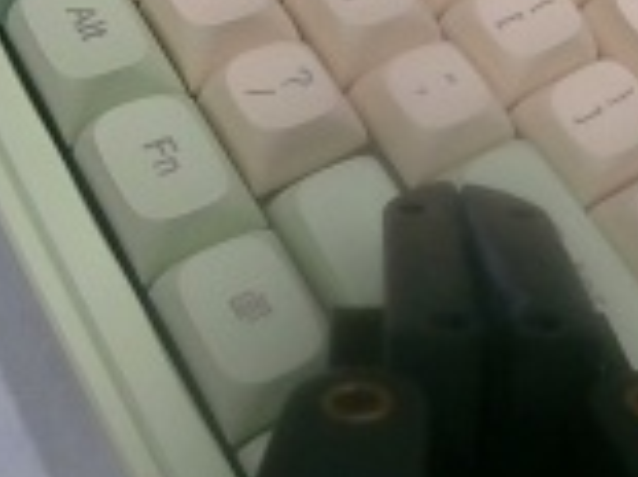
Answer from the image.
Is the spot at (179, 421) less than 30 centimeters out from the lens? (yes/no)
Yes.
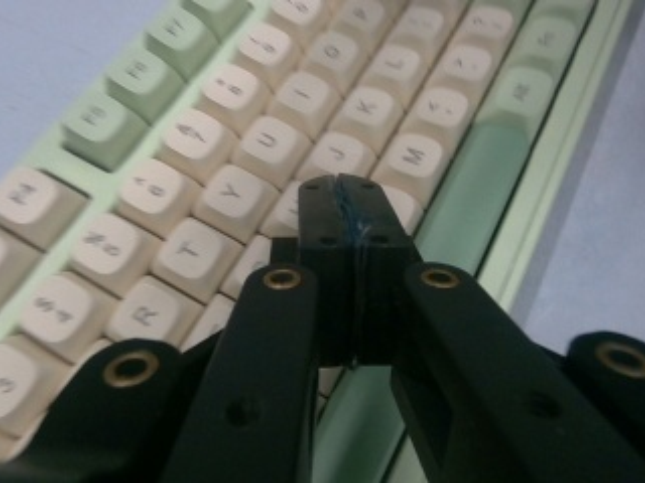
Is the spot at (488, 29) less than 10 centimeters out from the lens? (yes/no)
No.
